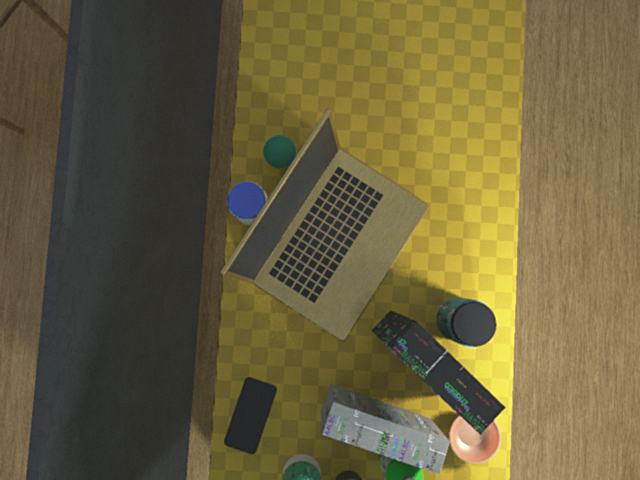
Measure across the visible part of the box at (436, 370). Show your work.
Real size ~ 5.7 cm
Edge pixels: (426, 382), (451, 355)
Size in pixels = sqrt((451 - 426)**2 + (382 - 355)**2) = 37 px
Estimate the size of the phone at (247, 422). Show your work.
Real size ~ 14.1 cm
Edge pixels: (239, 449), (261, 381)
Size in pixels = sqrt((261 - 239)**2 + (449 - 381)**2) = 71 px
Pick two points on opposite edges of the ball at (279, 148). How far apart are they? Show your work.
Real size ~ 6.3 cm
Edge pixels: (279, 135), (279, 167)
Size in pixels = 167 - 135 = 32 px
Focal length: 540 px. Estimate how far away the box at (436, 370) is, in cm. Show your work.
Depth = focal length * real size / size in pixels = 540 * 5.7 / 37 = 83.2 cm
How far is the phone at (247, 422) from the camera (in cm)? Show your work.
Depth = focal length * real size / size in pixels = 540 * 14.1 / 71 = 107.2 cm
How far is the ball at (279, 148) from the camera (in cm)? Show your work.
Depth = focal length * real size / size in pixels = 540 * 6.3 / 32 = 106.3 cm
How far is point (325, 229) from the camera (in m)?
1.104
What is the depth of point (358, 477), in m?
1.038
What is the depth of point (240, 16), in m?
2.101
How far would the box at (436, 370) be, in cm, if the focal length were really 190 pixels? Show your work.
Depth = focal length * real size / size in pixels = 190 * 5.7 / 37 = 29.3 cm
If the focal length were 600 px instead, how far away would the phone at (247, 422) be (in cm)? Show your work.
Depth = focal length * real size / size in pixels = 600 * 14.1 / 71 = 119.2 cm
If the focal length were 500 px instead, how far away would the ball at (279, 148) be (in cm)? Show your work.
Depth = focal length * real size / size in pixels = 500 * 6.3 / 32 = 98.4 cm
